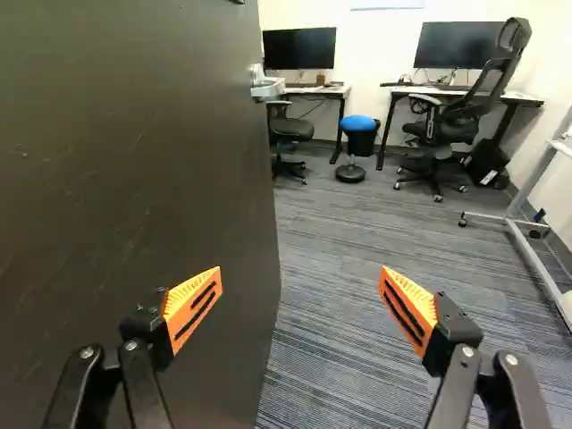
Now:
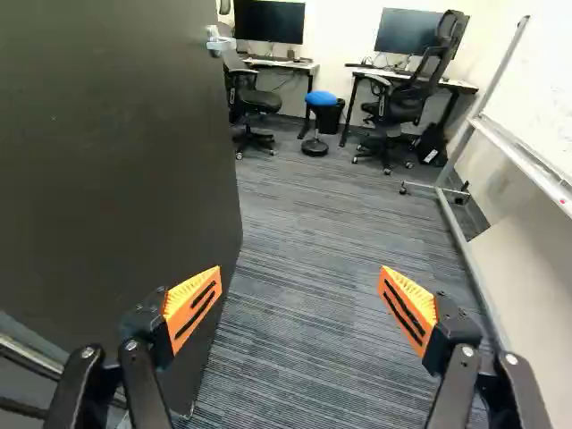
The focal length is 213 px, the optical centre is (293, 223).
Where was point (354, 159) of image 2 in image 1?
[396, 185]
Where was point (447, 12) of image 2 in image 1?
[509, 19]
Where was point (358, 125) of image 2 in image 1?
[396, 145]
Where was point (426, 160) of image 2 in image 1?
[483, 182]
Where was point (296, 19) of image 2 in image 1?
[326, 44]
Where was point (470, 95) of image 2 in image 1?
[532, 108]
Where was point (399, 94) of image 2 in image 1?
[451, 113]
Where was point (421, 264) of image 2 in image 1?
[505, 328]
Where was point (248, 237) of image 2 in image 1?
[286, 289]
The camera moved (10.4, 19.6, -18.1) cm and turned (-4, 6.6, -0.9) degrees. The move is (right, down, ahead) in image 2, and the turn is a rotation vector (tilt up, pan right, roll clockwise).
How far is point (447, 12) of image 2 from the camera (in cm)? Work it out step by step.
In image 1: (509, 19)
Lens distortion: too large to triangulate
Estimated depth ≈ 148.7 cm
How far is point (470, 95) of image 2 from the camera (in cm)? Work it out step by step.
In image 1: (532, 108)
Lens distortion: too large to triangulate
Estimated depth ≈ 213.7 cm
